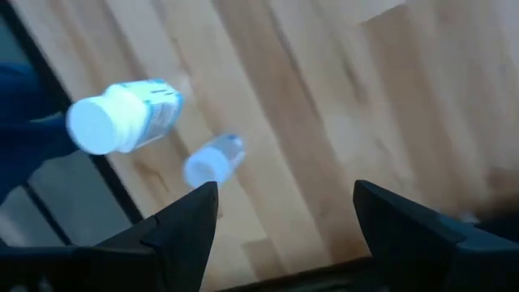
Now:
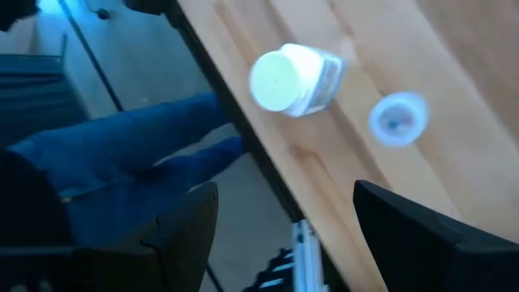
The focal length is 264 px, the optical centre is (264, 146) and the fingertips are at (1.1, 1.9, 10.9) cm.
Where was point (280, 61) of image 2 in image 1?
[95, 110]
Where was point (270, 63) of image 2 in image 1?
[89, 110]
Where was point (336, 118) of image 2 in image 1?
[175, 144]
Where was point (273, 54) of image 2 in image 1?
[92, 103]
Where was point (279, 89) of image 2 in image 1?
[99, 136]
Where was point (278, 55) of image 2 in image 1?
[94, 104]
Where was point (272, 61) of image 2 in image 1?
[88, 109]
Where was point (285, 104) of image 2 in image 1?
[108, 148]
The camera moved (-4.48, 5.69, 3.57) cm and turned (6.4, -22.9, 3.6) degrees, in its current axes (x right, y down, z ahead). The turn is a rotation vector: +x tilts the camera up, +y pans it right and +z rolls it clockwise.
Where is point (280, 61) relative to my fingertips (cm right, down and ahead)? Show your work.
Same point in image 1: (95, 110)
Lens distortion: small
Without the rotation = (95, 110) rotated by (-6.4, 22.9, -3.6) degrees = (219, 149)
Parallax in y = 149 − 61 = 88 px
Pixels from centre = 149 − 146 = 3 px
Depth = (focal length × move down − pixels from centre × move ahead) / parallax = (264 × 5.69 − 3 × 3.57) / 88 = (1502.16 − 10.71) / 88 = 1491.45 / 88 = 16.9 cm
Right of the camera = (x − centre x) × depth / focal length = (280 − 264) × 16.9 / 264 = 1.0 cm
Down from the camera = (y − centre y) × depth / focal length = (61 − 146) × 16.9 / 264 = -5.4 cm
Offset = (right, down, depth) − fingertips = (1.0, -5.4, 16.9) − (1.1, 1.9, 10.9) = (-0.1, -7.3, 6.0) cm
Between the fingers? no
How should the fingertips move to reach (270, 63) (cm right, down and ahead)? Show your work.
Same point in image 1: (89, 110)
Lens distortion: small
Without the rotation = (89, 110) rotated by (-6.4, 22.9, -3.6) degrees = (214, 150)
Parallax in y = 150 − 63 = 87 px
Pixels from centre = 150 − 146 = 4 px
Depth = (focal length × move down − pixels from centre × move ahead) / parallax = (264 × 5.69 − 4 × 3.57) / 87 = (1502.16 − 14.28) / 87 = 1487.88 / 87 = 17.1 cm
Right of the camera = (x − centre x) × depth / focal length = (270 − 264) × 17.1 / 264 = 0.4 cm
Down from the camera = (y − centre y) × depth / focal length = (63 − 146) × 17.1 / 264 = -5.4 cm
Offset = (right, down, depth) − fingertips = (0.4, -5.4, 17.1) − (1.1, 1.9, 10.9) = (-0.7, -7.3, 6.2) cm
Between the fingers? no
